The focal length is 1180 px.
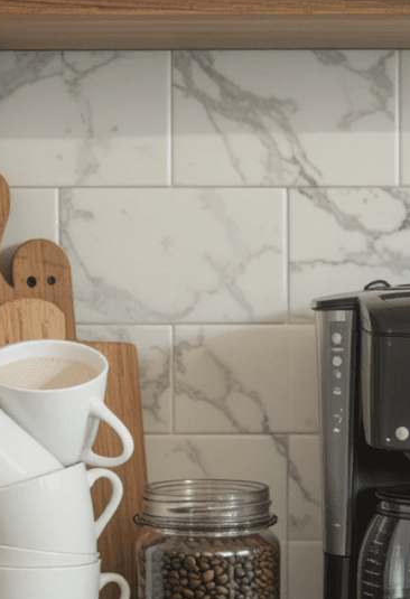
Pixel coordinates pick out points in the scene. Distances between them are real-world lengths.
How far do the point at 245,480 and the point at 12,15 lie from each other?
0.57m

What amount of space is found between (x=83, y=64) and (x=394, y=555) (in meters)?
0.70

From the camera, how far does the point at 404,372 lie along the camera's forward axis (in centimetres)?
112

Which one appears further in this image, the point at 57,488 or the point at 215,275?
the point at 215,275

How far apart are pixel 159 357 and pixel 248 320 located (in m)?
0.12

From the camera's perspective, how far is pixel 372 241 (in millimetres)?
1431

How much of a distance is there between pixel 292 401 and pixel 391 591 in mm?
355

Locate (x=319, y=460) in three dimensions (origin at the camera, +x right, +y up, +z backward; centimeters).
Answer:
(14, -19, -140)

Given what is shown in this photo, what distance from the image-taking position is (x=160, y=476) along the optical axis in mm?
1450

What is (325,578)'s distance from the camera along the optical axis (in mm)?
1245

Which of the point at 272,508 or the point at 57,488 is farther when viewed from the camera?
the point at 272,508

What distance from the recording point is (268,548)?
1213 mm

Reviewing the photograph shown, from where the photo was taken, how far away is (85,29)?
1.30 m

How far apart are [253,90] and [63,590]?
0.63 meters

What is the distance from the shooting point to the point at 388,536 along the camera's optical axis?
1129 millimetres

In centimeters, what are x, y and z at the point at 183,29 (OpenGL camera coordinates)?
(-2, 29, -128)

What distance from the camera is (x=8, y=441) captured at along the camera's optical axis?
1179 mm

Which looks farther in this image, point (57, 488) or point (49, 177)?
point (49, 177)

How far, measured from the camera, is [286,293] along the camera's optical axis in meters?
1.44

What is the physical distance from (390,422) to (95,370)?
336 mm

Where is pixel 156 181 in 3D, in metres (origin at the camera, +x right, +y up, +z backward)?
(-0.06, 0.14, -1.44)
